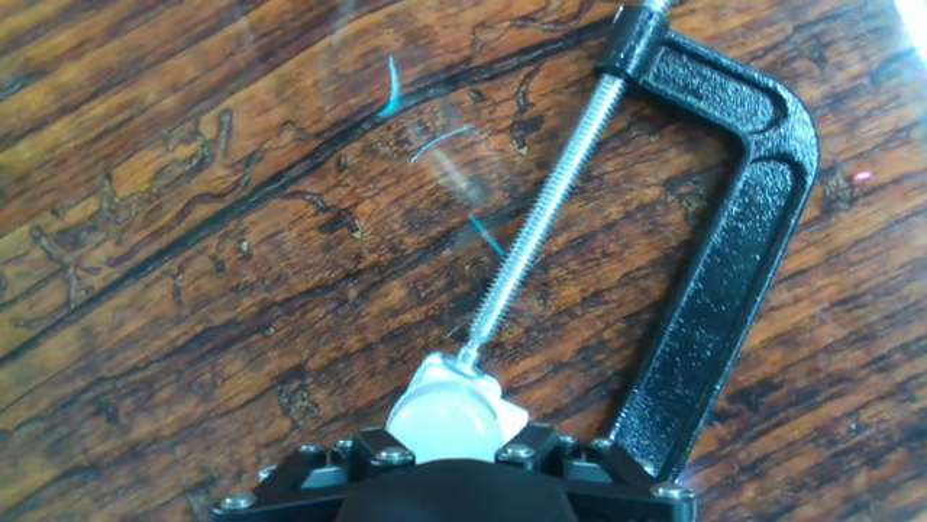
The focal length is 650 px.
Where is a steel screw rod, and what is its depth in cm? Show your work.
Position in the image: (610, 87)
Edge pixels: (463, 367), (616, 77)
Size in the image = sqrt((616 - 463)^2 + (367 - 77)^2) = 328 px
Physical size ≈ 17.2 cm
Distance from the camera = focal length * physical size / size in the image = 650 * 17.2 / 328 = 34.1 cm
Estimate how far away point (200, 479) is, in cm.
36.6
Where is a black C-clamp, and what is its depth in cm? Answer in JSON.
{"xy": [693, 79], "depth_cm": 35.2}
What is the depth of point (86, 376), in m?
0.371
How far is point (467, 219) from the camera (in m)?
0.367
